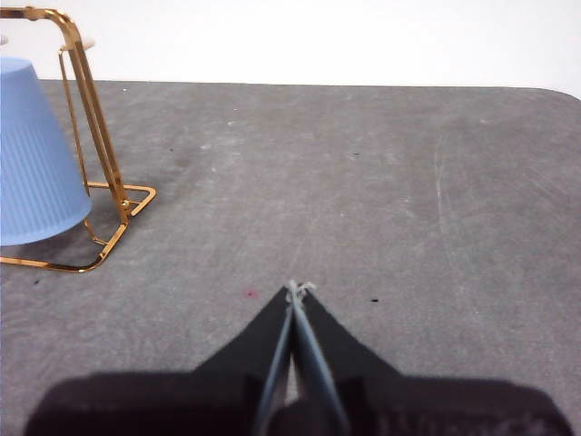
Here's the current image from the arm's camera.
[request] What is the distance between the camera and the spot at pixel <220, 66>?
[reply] 71 cm.
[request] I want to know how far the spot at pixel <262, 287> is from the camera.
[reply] That's 30 cm.
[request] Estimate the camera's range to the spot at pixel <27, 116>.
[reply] Roughly 26 cm from the viewpoint.
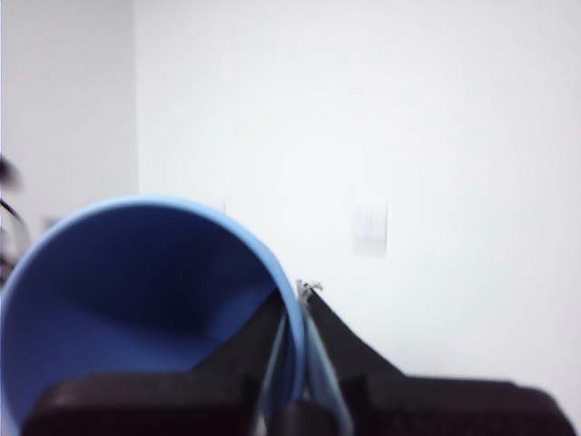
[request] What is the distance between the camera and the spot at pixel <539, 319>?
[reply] 74 cm.
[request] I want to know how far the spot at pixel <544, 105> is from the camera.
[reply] That's 71 cm.
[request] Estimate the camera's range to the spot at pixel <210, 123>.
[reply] Roughly 107 cm from the viewpoint.
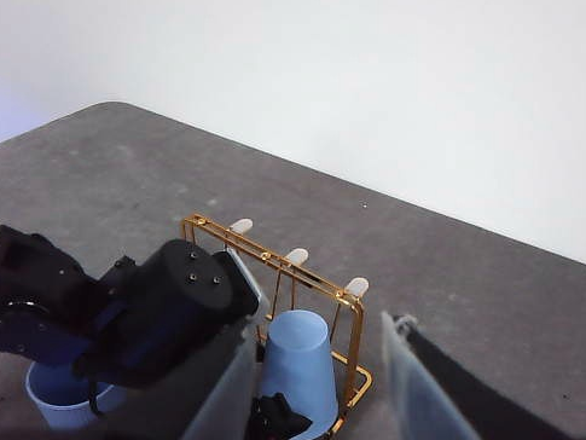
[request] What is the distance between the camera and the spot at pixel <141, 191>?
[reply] 92 cm.
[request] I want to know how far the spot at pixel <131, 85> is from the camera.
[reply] That's 113 cm.
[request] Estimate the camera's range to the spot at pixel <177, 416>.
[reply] Roughly 8 cm from the viewpoint.
